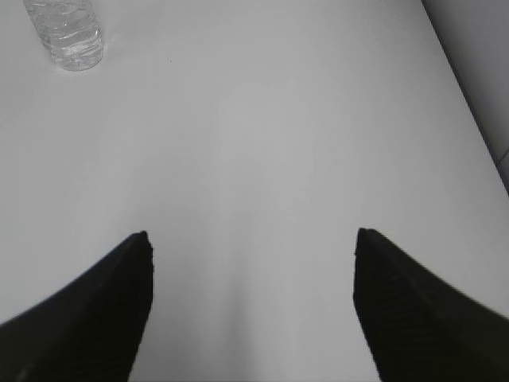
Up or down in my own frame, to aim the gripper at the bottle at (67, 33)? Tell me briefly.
It's up.
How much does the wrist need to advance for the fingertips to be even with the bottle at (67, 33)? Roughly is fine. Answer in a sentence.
Ignoring sideways offset, the bottle at (67, 33) is ahead of the fingertips along the approach axis by 40 cm.
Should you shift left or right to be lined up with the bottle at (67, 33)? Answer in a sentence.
Relative to the gripper, the bottle at (67, 33) is on the left.
